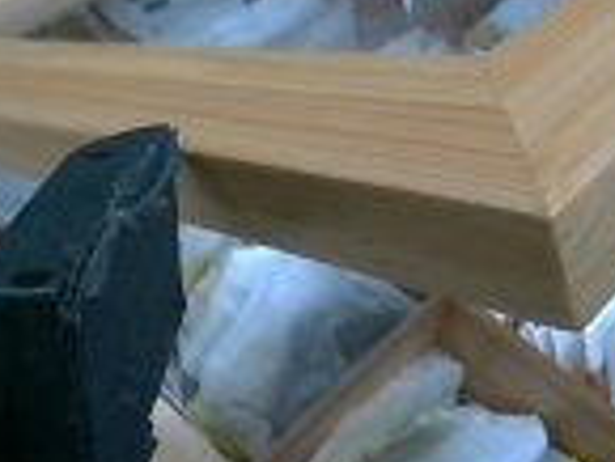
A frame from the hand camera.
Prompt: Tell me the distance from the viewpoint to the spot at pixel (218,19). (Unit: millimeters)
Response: 283

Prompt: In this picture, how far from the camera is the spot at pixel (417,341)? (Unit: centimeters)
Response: 22.1

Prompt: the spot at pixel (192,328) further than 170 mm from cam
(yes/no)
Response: Yes

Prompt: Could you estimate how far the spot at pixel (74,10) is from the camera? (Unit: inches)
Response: 10.9

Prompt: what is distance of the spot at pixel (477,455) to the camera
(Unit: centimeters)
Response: 19.8

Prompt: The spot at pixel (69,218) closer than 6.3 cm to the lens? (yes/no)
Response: No

